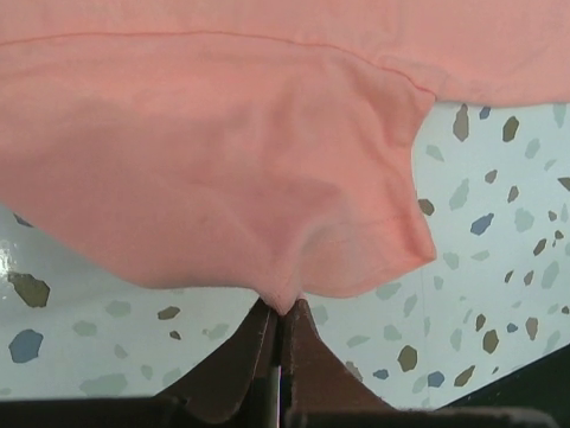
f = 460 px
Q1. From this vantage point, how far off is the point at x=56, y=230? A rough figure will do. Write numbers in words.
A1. Nineteen centimetres.

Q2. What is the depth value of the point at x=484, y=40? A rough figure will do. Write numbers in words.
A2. Twenty-six centimetres.

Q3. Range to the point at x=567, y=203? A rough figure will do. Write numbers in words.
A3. Thirty-one centimetres.

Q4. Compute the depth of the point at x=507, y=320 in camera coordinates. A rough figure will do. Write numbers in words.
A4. Thirty-one centimetres.

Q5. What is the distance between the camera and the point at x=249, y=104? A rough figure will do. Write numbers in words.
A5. Twenty-one centimetres.

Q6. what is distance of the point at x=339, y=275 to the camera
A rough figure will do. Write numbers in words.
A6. Twenty-five centimetres.

